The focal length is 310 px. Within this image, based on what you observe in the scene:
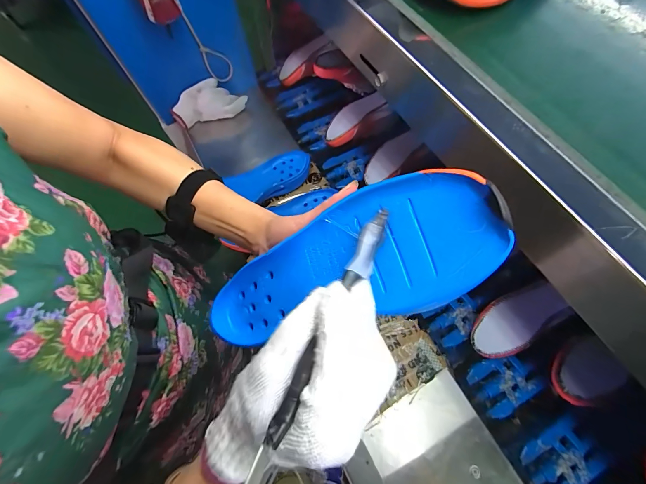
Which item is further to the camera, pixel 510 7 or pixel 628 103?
pixel 510 7

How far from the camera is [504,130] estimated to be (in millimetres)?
287

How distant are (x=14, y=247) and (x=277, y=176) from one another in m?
0.573

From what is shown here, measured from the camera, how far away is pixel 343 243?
10.24 inches

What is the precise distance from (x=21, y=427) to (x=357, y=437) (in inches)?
7.19

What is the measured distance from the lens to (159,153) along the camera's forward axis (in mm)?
348

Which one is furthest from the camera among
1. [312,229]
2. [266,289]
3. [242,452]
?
[266,289]

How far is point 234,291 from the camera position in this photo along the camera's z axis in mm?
313

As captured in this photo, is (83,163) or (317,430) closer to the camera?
(317,430)

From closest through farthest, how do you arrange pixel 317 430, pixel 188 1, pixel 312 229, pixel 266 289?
pixel 317 430, pixel 312 229, pixel 266 289, pixel 188 1

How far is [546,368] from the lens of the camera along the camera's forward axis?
0.559m

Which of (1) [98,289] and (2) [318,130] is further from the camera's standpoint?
(2) [318,130]

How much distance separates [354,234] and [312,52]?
0.809 m

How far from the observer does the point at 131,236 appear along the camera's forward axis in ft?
1.238

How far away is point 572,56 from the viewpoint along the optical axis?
1.035 feet

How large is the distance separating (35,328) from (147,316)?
15.8cm

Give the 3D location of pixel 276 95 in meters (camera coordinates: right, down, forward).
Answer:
(-0.138, -0.435, 0.918)

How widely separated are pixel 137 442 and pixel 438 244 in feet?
1.157

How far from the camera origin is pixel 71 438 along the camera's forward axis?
19.1 centimetres

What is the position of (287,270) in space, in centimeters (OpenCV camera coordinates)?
(-3.3, 2.7, 29.0)

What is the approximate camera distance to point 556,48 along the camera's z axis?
326 mm

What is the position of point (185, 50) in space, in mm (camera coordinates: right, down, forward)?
(-320, -448, 721)

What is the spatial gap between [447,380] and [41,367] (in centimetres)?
56.3
